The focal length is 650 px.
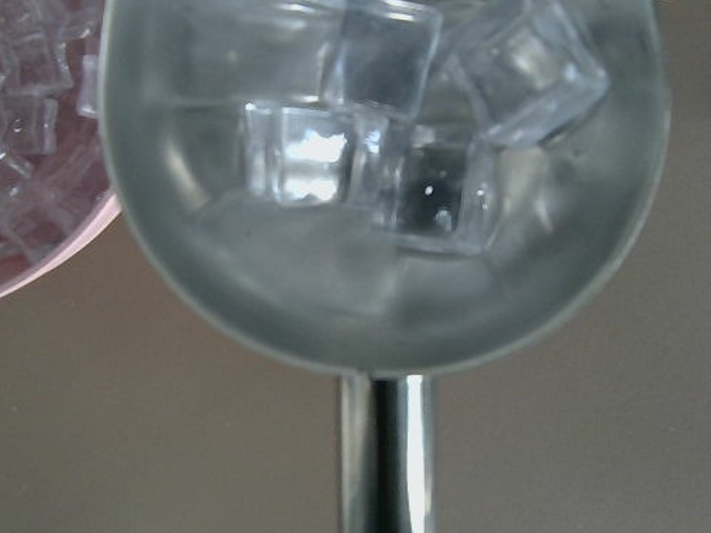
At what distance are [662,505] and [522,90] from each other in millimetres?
258

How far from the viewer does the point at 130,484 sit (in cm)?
31.4

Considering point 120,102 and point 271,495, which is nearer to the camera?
point 120,102

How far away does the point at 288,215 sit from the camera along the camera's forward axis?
0.12 m

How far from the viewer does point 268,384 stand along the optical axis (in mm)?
311

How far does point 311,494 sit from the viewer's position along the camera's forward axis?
31.3 centimetres

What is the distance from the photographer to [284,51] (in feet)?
0.41

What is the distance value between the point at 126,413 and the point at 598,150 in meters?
0.26

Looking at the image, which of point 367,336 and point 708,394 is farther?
point 708,394

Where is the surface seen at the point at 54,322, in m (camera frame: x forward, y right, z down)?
(0.311, -0.147, 0.027)

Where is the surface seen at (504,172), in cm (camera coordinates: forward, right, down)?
(12.7, 2.9, -1.8)

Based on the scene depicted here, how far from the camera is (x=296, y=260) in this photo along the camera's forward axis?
0.396 feet

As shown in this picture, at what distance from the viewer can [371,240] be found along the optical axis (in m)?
0.12

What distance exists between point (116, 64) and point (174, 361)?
0.695ft

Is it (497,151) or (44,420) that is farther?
(44,420)

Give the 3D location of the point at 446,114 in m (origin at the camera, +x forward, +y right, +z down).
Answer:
(0.124, 0.017, -0.029)

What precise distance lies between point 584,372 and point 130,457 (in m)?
0.22

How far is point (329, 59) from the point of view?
0.12 meters

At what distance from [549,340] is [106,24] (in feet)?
0.81

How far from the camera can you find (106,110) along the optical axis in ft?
0.40
